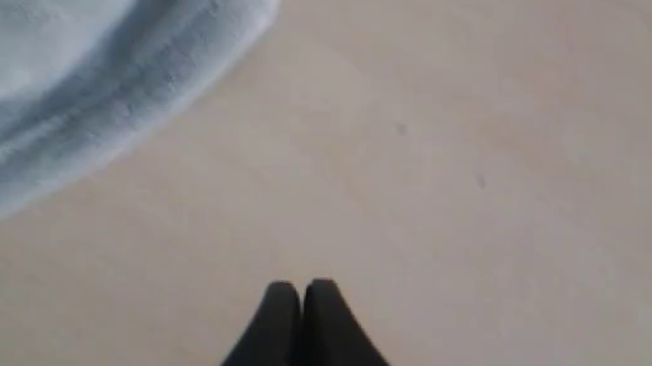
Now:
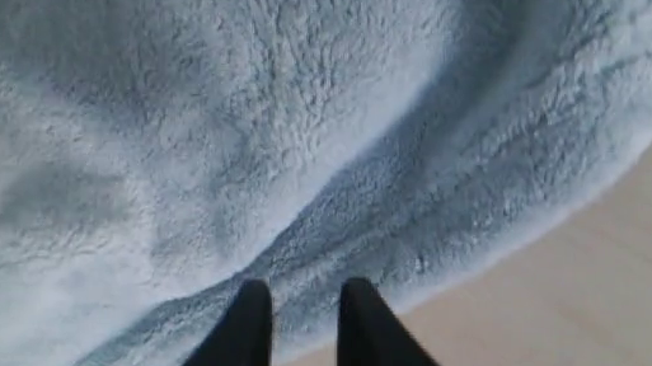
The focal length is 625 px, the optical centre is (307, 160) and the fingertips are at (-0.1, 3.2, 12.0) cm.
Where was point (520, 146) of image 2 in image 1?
[201, 20]
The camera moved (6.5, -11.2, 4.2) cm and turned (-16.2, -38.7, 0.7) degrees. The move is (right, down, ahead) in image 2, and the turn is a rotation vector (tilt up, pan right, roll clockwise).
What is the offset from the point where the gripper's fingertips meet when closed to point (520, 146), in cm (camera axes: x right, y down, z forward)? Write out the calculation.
Same point in image 1: (201, 20)
Lens distortion: small
Without the rotation = (201, 20) rotated by (16.2, 38.7, -0.7) degrees = (670, -228)
Shift in y = -228 - 146 = -374 px
Pixels from centre = -228 - 160 = -388 px
Depth = (focal length * move down - pixels from centre * move ahead) / shift = (625 * (-11.2) - (-388) * 4.2) / (-374) = (-7000 - (-1629.6)) / (-374) = -5370.4 / (-374) = 14.4 cm
Right of the camera = (x - centre x) * depth / focal length = (520 - 307) * 14.4 / 625 = 4.9 cm
Down from the camera = (y - centre y) * depth / focal length = (146 - 160) * 14.4 / 625 = -0.3 cm
From the fingertips = (right, down, depth) - fingertips = (4.9, -0.3, 14.4) - (-0.1, 3.2, 12.0) = (5.0, -3.5, 2.4) cm
Between the fingers? no
